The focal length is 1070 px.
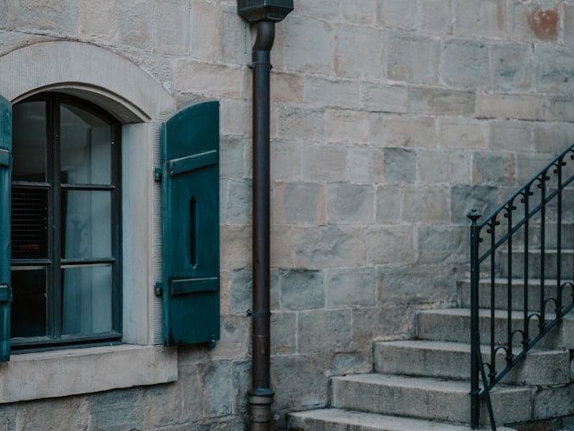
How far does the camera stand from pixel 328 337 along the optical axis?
7.24 meters

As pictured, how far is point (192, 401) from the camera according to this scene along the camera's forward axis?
6.49 metres

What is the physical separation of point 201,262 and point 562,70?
3.53m

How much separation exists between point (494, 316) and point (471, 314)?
0.49 m

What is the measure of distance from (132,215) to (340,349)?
187 centimetres

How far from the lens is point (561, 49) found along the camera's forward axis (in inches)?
328

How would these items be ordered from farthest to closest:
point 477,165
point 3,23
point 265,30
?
point 477,165
point 265,30
point 3,23

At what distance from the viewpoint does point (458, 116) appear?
310 inches

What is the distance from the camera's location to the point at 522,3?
322 inches

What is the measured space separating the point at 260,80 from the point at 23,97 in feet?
5.34

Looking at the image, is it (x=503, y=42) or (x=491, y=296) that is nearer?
(x=491, y=296)

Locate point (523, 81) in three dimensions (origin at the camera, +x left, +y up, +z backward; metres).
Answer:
(-1.77, 1.01, -8.17)

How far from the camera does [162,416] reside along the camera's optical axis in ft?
20.7

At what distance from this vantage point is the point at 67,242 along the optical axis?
6148 millimetres

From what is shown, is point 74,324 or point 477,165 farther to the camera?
point 477,165

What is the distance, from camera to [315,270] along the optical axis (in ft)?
23.5

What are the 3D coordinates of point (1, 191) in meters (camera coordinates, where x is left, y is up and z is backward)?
(1.46, 0.12, -5.42)

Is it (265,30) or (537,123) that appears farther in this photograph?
(537,123)

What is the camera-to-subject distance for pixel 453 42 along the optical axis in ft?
25.8

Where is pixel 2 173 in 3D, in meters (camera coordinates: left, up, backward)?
(1.45, 0.22, -5.43)

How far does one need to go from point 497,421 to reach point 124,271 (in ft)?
7.96

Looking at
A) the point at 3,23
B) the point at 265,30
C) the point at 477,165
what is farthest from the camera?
the point at 477,165

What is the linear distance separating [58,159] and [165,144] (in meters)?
0.62
